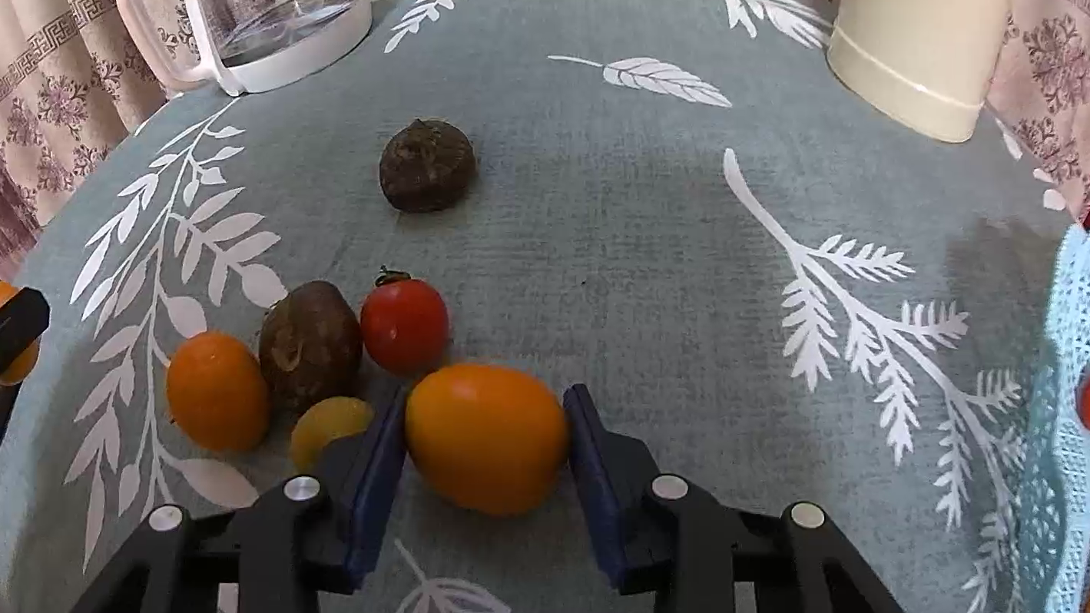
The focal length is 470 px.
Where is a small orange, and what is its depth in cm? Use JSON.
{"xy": [214, 382], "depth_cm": 12.3}
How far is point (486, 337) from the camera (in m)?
0.155
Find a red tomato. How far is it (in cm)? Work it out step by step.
Pixel: (402, 313)
Edges: (386, 370), (422, 280)
Span in pixels = √((422 - 386)² + (370 - 280)²) = 97 px
True span ≈ 3.0 cm
Depth = focal length × true span / span in pixels = 470 × 3.0 / 97 = 14.5 cm
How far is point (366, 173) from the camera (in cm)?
22.4
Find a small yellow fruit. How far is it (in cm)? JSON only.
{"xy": [338, 416], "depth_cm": 12.1}
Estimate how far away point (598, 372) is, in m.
0.139
